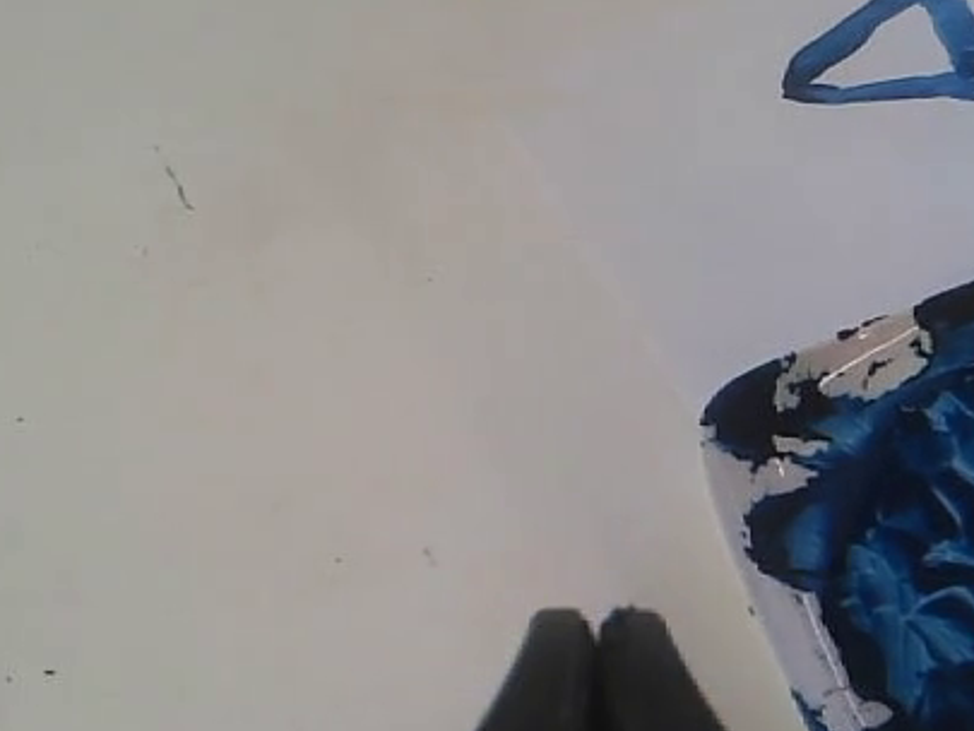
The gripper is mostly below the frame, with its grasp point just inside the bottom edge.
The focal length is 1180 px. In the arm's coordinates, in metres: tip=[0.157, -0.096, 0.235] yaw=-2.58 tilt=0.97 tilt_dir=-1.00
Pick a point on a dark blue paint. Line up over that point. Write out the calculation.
Dark blue paint: pixel (963, 532)
Spot straight below the gripper: below the image
Gap right in the image ≈ 0.119 m
Gap up in the image ≈ 0.138 m
Image right, in the arm's axes = (cos(yaw), sin(yaw)) = (cos(-2.58), sin(-2.58)) = (-0.846, -0.533)
Image up, in the arm's axes = (-sin(yaw), cos(yaw)) = (0.533, -0.846)
Move = gap right × image right + gap up × image up = 0.119 × (-0.846, -0.533) + 0.138 × (0.533, -0.846) = (-0.027, -0.180) m
New position = tip + move = (0.157, -0.096) + (-0.027, -0.180) = (0.130, -0.276) m
Length of the move = √((-0.027)² + (-0.180)²) = 0.182 m
Already lined up (within 0.02 m)? 0.182 ≥ 0.02, so no
